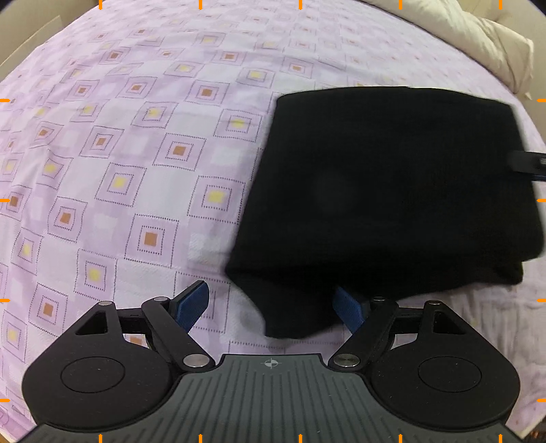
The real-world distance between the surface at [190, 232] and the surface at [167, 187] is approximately 3.9cm.
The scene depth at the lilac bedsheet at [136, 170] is 17.4cm.
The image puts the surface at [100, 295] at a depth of 13.9cm.
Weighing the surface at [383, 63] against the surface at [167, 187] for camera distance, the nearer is the surface at [167, 187].
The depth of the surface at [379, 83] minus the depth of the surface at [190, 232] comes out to 11.1cm.
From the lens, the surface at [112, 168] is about 17.1cm away.
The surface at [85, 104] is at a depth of 19.2cm.
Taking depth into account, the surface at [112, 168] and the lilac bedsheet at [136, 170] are 2.3cm apart.
